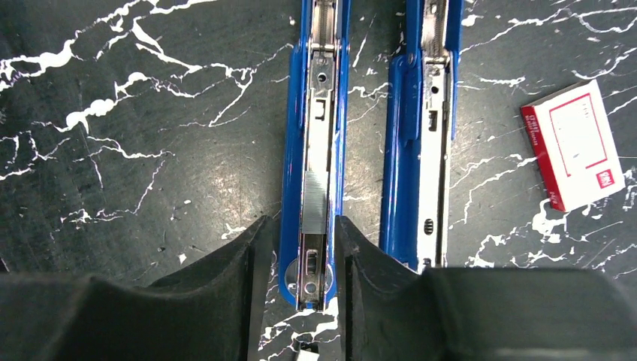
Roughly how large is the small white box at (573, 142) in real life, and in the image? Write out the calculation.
True size ≈ 6.9 cm
Edge pixels: (557, 93), (592, 201)
Size in pixels = sqrt((592 - 557)^2 + (201 - 93)^2) = 114 px
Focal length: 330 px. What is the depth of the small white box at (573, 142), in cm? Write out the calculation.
Depth = focal length * true size / size in pixels = 330 * 6.9 / 114 = 20.0 cm
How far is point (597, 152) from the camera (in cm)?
19.0
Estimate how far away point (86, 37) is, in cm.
17.6
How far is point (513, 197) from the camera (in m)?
0.202
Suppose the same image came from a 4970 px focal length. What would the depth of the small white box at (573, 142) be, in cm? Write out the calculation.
Depth = focal length * true size / size in pixels = 4970 * 6.9 / 114 = 300.8 cm
